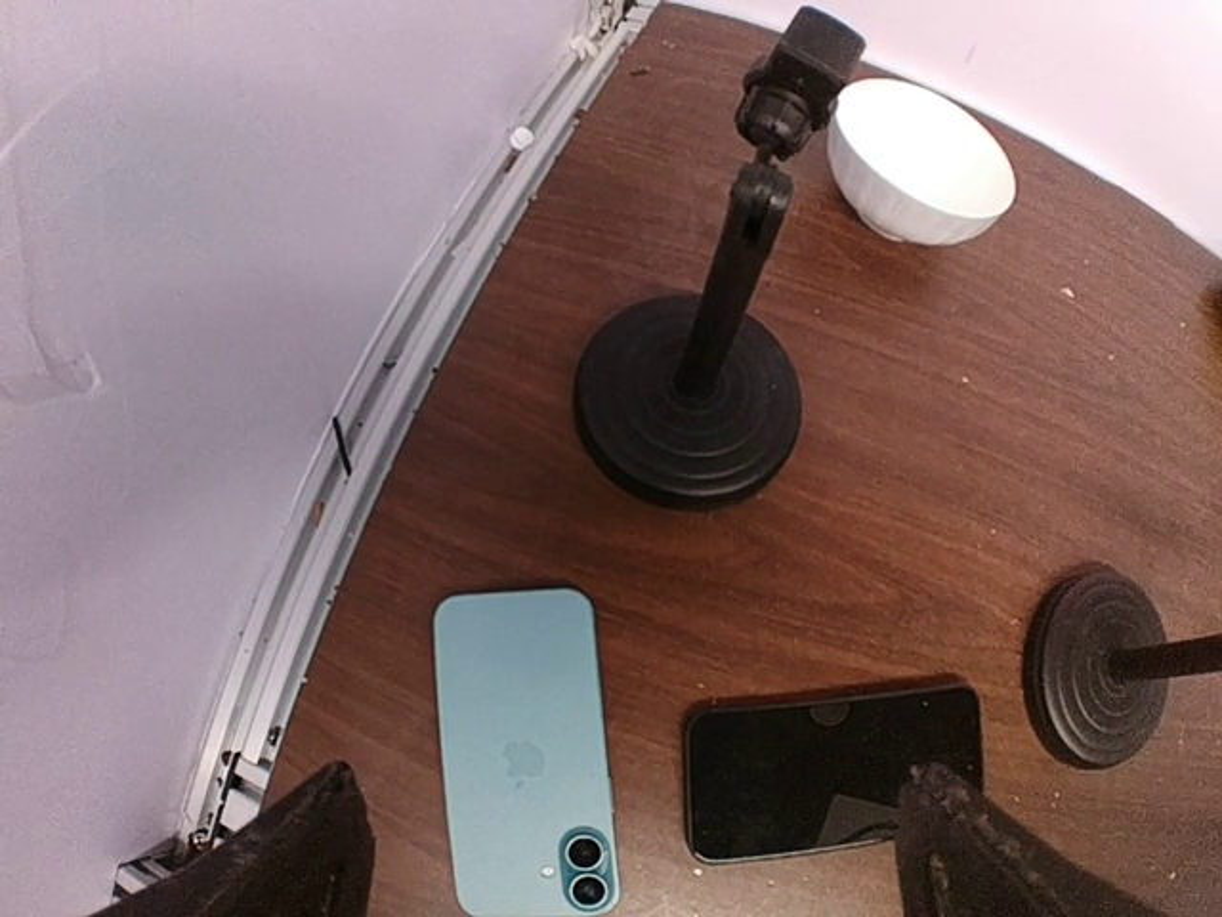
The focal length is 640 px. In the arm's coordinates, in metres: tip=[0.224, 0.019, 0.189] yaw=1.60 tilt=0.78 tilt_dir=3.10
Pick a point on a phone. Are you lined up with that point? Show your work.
Phone: pixel (520, 686)
Spot straight below the gripper: (603, 746)
Error right in the picture ~ -0.036 m
Error up in the picture ~ 0.025 m
Picture right, in the arm's axes = (cos(yaw), sin(yaw)) = (cos(1.60), sin(1.60)) = (-0.029, 1.000)
Picture up, in the arm's axes = (-sin(yaw), cos(yaw)) = (-1.000, -0.029)
Move = error right * picture right + error up * picture up = -0.036 * (-0.029, 1.000) + 0.025 * (-1.000, -0.029) = (-0.024, -0.037) m
Goal = tip + move = (0.224, 0.019) + (-0.024, -0.037) = (0.200, -0.018) m
Length of the move = sqrt((-0.024)**2 + (-0.037)**2) = 0.044 m
Lined up (within 0.02 m)? 0.044 >= 0.02, so no
